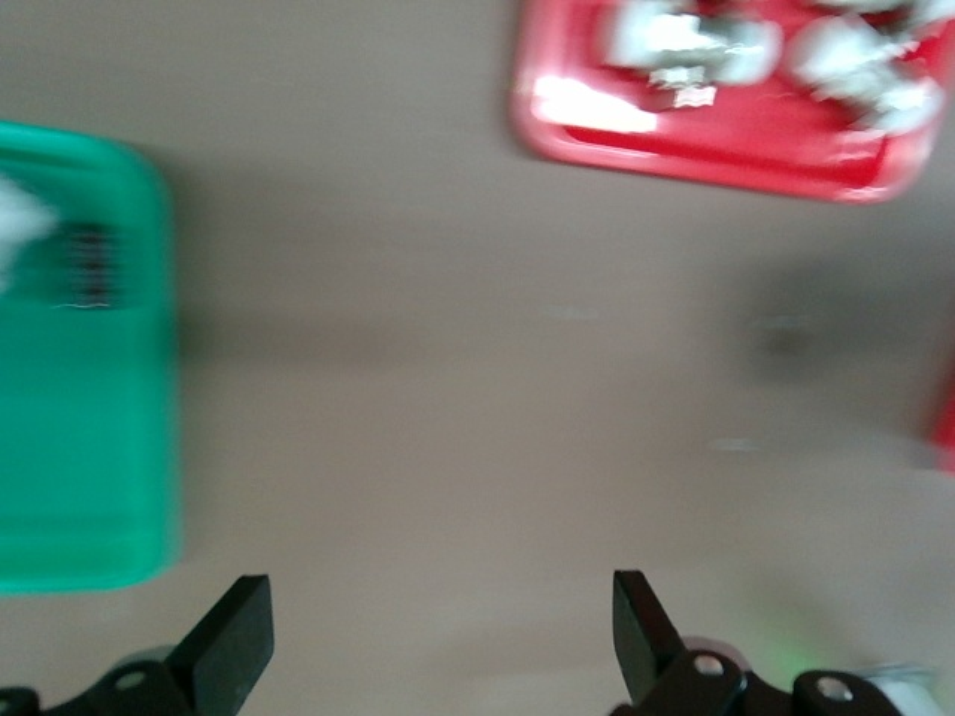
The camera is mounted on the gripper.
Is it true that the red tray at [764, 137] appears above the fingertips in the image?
Yes.
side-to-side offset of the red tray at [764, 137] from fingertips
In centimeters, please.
Right by 23.5cm.
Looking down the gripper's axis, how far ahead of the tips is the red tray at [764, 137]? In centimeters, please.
31.3cm.
